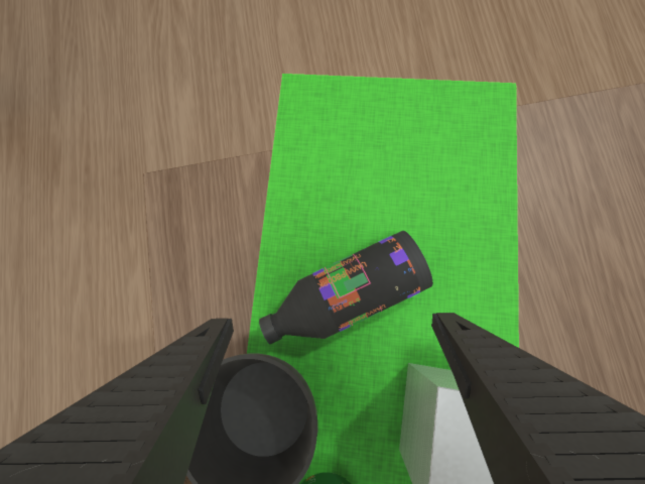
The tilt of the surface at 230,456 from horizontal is 76 deg.
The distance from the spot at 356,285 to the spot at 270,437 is 19.8 cm.
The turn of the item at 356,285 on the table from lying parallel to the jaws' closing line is 24 deg.
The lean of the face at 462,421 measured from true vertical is 90 deg.
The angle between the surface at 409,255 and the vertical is 83 deg.
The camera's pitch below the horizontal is 78 deg.
